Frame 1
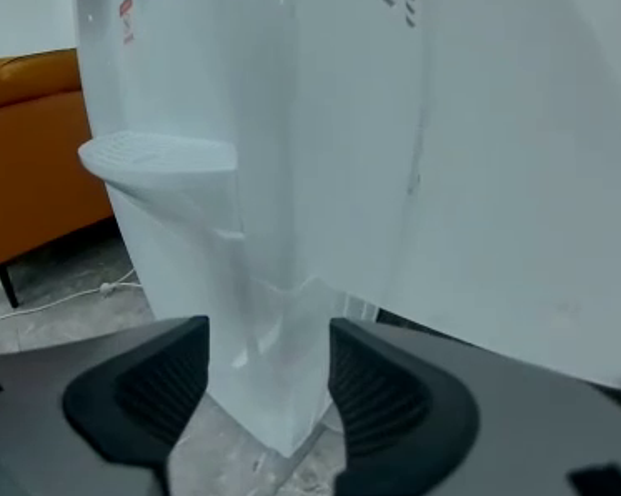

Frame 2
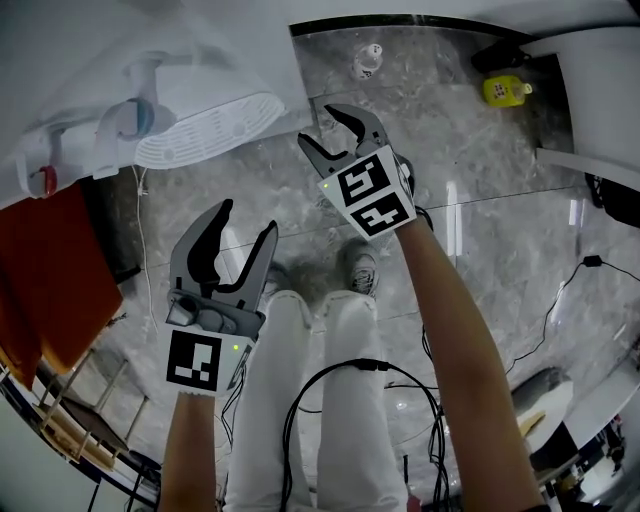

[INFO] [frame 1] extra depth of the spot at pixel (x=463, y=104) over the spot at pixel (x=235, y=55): 19 cm
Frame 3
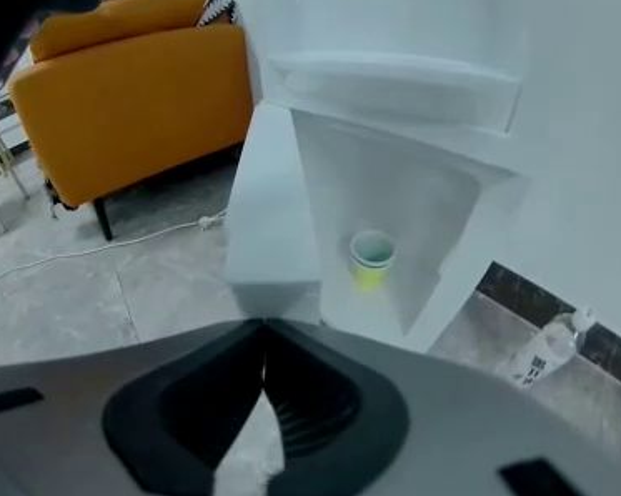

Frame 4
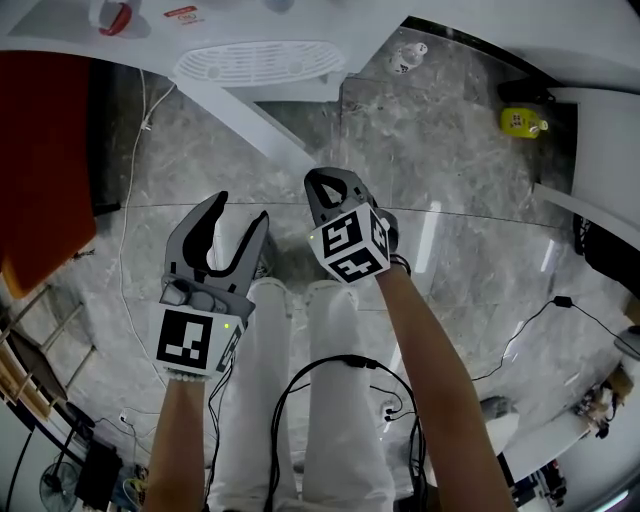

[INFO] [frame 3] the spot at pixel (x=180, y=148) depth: 65 cm
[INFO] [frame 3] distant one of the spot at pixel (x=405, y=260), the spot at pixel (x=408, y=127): the spot at pixel (x=405, y=260)
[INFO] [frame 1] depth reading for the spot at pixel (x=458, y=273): 38 cm
